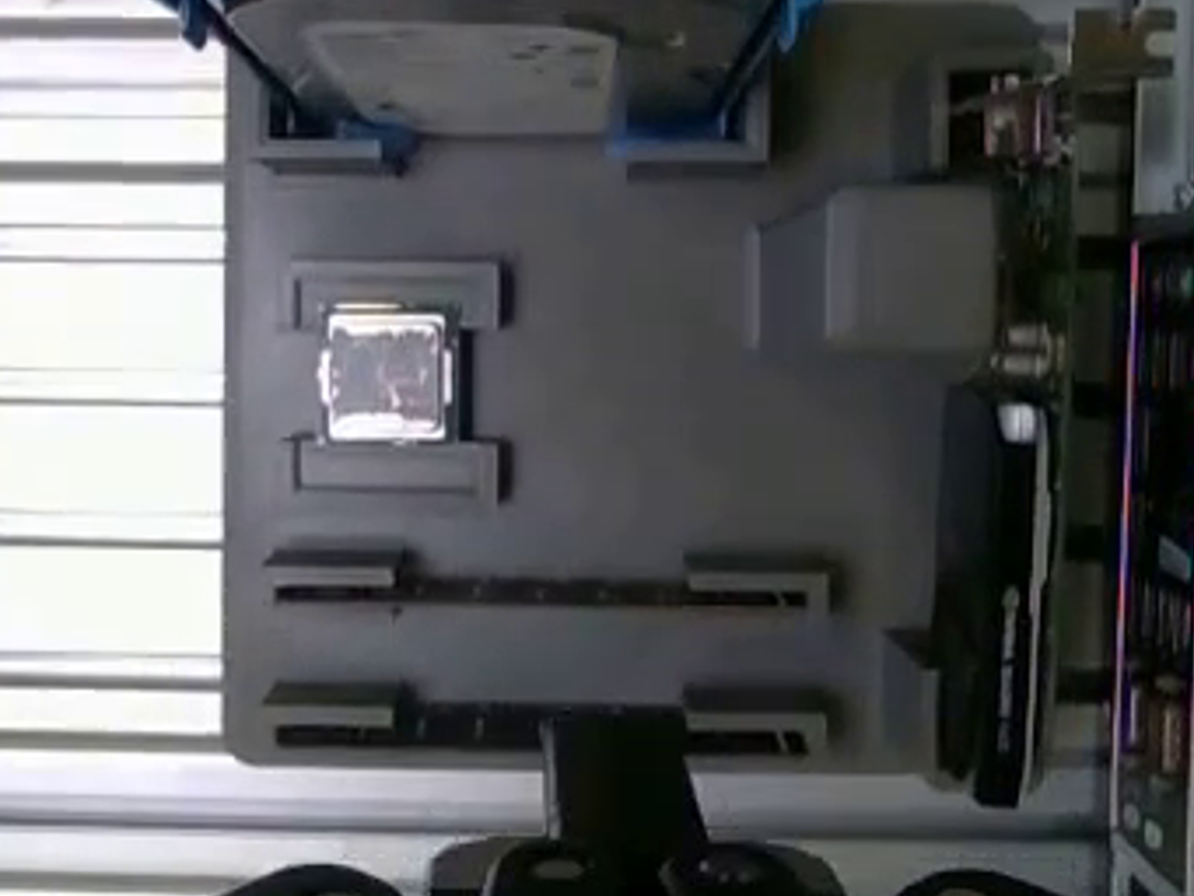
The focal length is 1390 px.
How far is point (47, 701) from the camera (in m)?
0.382
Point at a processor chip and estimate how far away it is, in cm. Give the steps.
Pixel: (386, 358)
Edge pixels: (385, 309), (385, 439)
Size in pixels = 439 − 309 = 130 px
Physical size ≈ 3.3 cm
Depth = focal length × physical size / size in pixels = 1390 × 3.3 / 130 = 35.3 cm
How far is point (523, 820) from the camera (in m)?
0.375
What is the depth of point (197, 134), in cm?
37.7
